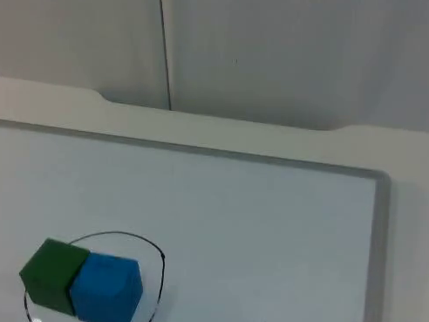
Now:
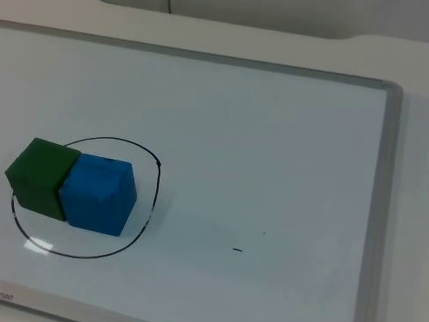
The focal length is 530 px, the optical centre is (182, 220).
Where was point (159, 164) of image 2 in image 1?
[163, 256]
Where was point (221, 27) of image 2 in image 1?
[218, 122]
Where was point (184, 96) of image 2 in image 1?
[185, 189]
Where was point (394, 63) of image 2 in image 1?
[381, 152]
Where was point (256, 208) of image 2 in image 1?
[257, 298]
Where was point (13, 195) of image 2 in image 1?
[26, 291]
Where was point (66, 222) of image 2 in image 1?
[76, 317]
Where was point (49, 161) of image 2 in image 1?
[60, 261]
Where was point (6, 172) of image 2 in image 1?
[20, 273]
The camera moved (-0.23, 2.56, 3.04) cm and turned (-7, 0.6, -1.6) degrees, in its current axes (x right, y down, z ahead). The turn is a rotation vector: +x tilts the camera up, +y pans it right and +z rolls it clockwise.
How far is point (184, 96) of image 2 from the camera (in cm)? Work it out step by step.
Match in image 1: (185, 189)
Lens distortion: small
Without the rotation = (185, 189) rotated by (7, -0.6, 1.6) degrees = (181, 123)
Parallax in y = 123 - 96 = 27 px
Pixels from centre = 123 - 220 = -97 px
Depth = (focal length * move down - pixels from centre * move ahead) / parallax = (530 * 2.56 - (-97) * 3.04) / 27 = (1356.8 - (-294.88)) / 27 = 1651.68 / 27 = 61.2 cm
